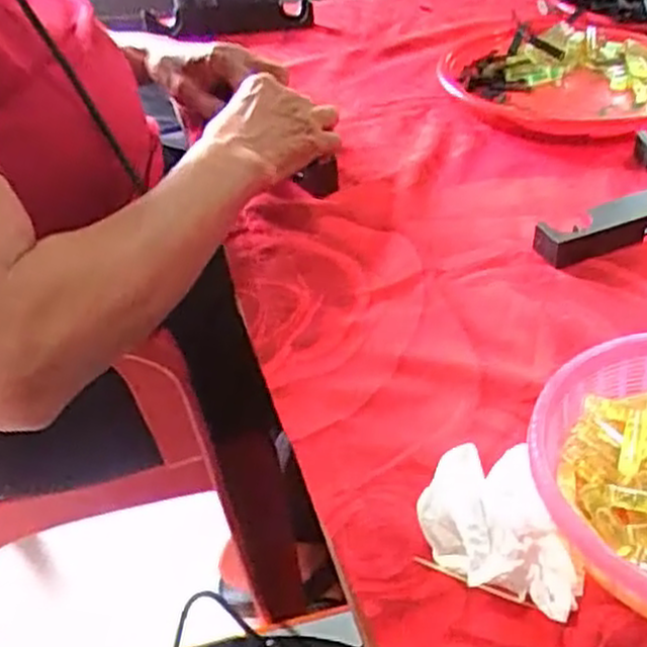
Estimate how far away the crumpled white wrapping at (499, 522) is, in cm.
34.8
